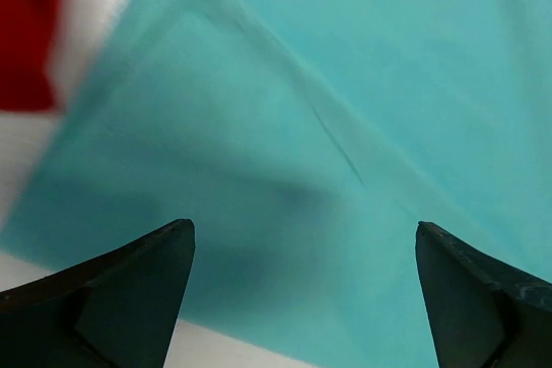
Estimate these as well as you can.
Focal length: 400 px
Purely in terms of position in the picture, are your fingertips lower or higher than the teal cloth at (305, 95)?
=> lower
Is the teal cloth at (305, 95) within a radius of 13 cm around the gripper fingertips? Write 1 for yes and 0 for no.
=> 1
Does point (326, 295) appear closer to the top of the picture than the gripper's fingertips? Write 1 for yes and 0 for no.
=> 0
